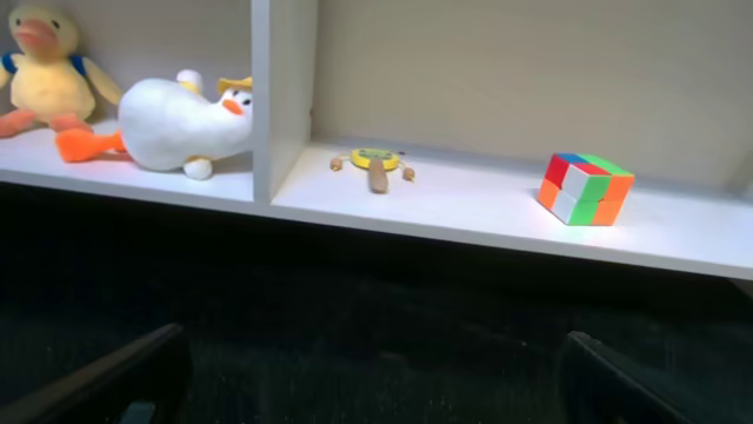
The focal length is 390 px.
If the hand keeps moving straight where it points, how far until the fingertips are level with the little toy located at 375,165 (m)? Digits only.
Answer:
0.28
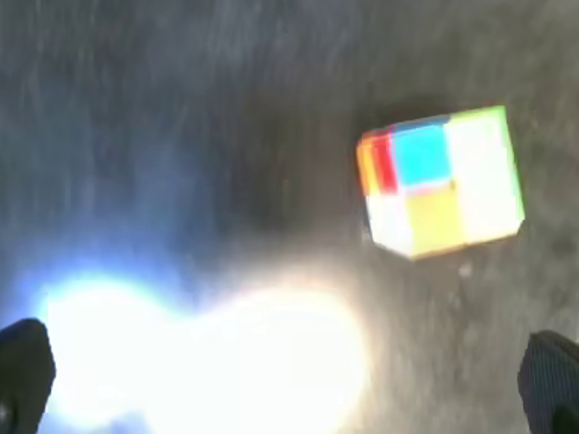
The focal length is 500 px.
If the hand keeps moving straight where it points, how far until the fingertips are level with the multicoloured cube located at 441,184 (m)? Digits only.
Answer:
0.11
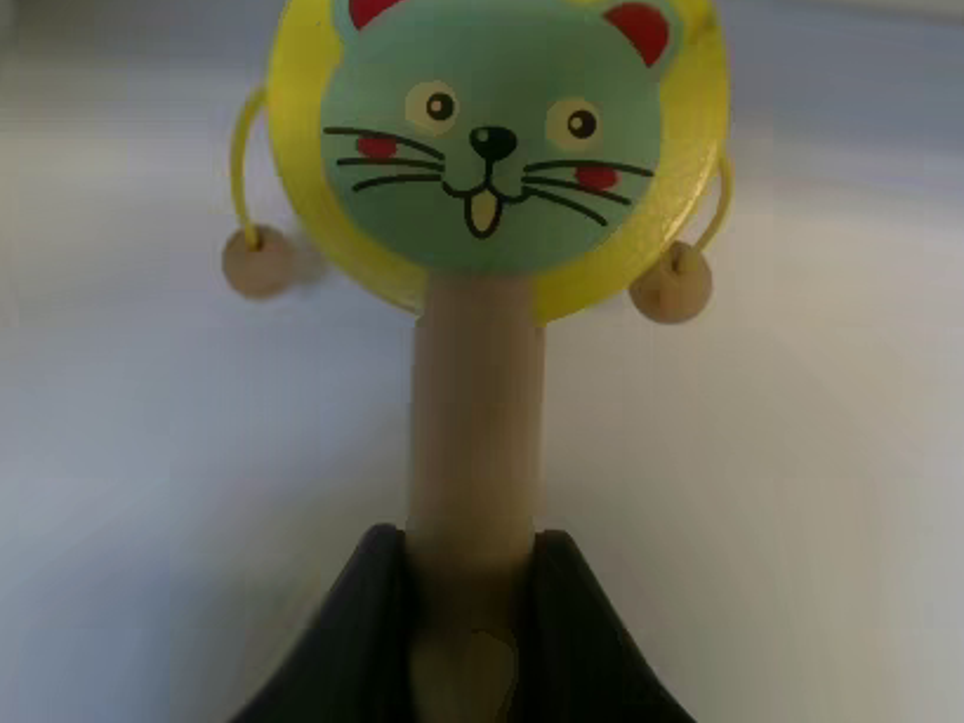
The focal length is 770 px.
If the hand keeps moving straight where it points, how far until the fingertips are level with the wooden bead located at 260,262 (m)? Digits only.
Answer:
0.06
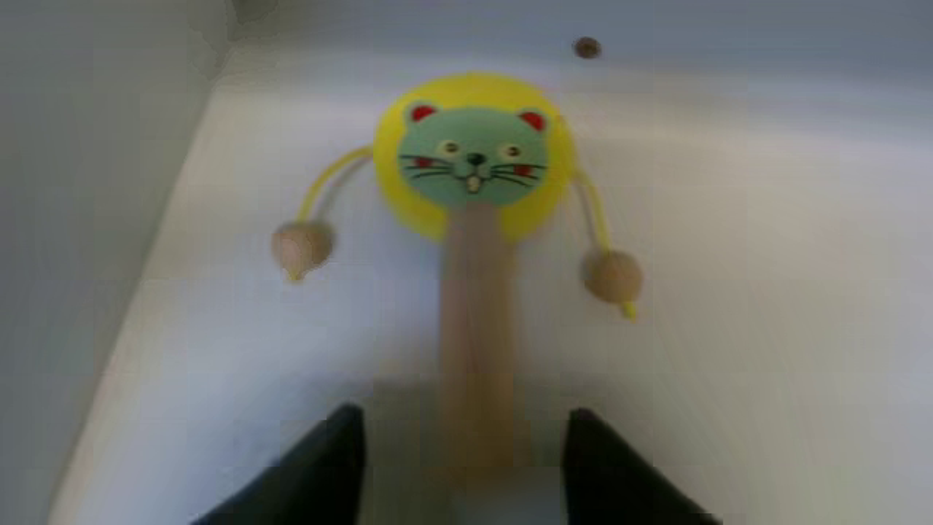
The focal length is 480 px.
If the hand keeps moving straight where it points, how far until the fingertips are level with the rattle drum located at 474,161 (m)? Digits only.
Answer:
0.04
